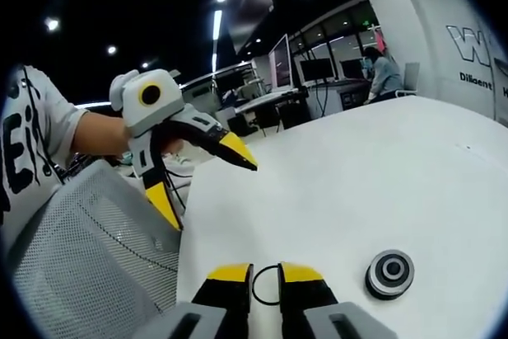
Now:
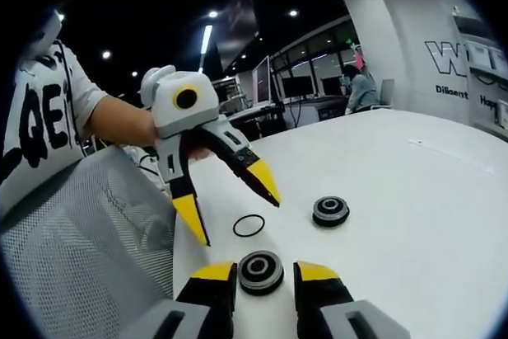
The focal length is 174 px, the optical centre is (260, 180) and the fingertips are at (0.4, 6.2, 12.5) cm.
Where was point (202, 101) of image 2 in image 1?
[166, 94]
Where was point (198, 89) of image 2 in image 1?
[160, 84]
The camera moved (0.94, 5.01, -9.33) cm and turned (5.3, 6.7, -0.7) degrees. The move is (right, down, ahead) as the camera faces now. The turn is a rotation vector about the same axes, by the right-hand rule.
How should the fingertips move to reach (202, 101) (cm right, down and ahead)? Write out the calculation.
Match in image 1: (166, 94)
Lens distortion: noticeable, but triangulation still works here
Corrected for the turn = (166, 94) rotated by (-5.3, -6.7, 0.7) degrees = (144, 107)
Disparity in x = 144 − 202 = -58 px
Pixels from centre = 144 − 260 = -116 px
Depth = (focal length × move right − pixels from centre × move ahead) ÷ disparity = (174 × 0.94 − (-116) × (-9.33)) ÷ (-58) = (163.56 − 1082.28) ÷ (-58) = -918.72 ÷ (-58) = 15.8 cm
Right of the camera ≈ -5.8 cm
Down from the camera ≈ -8.2 cm
Offset = (right, down, depth) − fingertips = (-5.8, -8.2, 15.8) − (0.4, 6.2, 12.5) = (-6.2, -14.4, 3.3) cm
Between the fingers? no
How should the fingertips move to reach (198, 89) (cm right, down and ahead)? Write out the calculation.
Match in image 1: (160, 84)
Lens distortion: noticeable, but triangulation still works here
Corrected for the turn = (160, 84) rotated by (-5.3, -6.7, 0.7) degrees = (138, 96)
Disparity in x = 138 − 198 = -60 px
Pixels from centre = 138 − 260 = -122 px
Depth = (focal length × move right − pixels from centre × move ahead) ÷ disparity = (174 × 0.94 − (-122) × (-9.33)) ÷ (-60) = (163.56 − 1138.26) ÷ (-60) = -974.7 ÷ (-60) = 16.2 cm
Right of the camera ≈ -6.7 cm
Down from the camera ≈ -9.9 cm
Offset = (right, down, depth) − fingertips = (-6.7, -9.9, 16.2) − (0.4, 6.2, 12.5) = (-7.1, -16.1, 3.7) cm
Between the fingers? no
